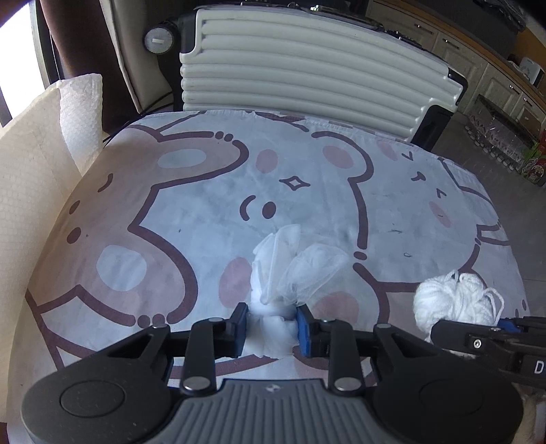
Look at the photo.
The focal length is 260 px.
the cream ribbed suitcase @ x=314, y=74 range from camera ... 34.8cm.
distance camera to the yarn ball @ x=455, y=301 ... 13.7cm.
distance between the cartoon-bear cloth @ x=204, y=212 and the spot at pixel x=287, y=90 ... 24.5cm.
real distance the yarn ball @ x=455, y=301 to the spot at pixel x=106, y=237 ... 32.9cm.
